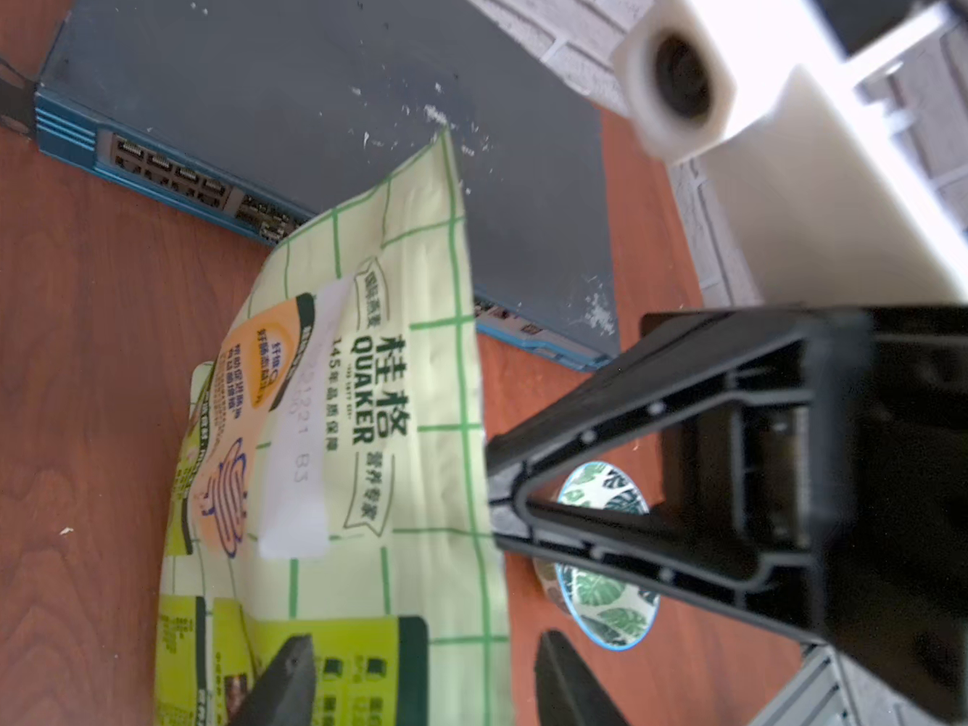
Prompt: Report the distance the breakfast bowl at (610, 601) lies ahead of the fingertips along the gripper's heading.
Response: roughly 198mm

Prompt: Which side would I find the breakfast bowl at (610, 601) on relative to my fingers, left or right?
Response: right

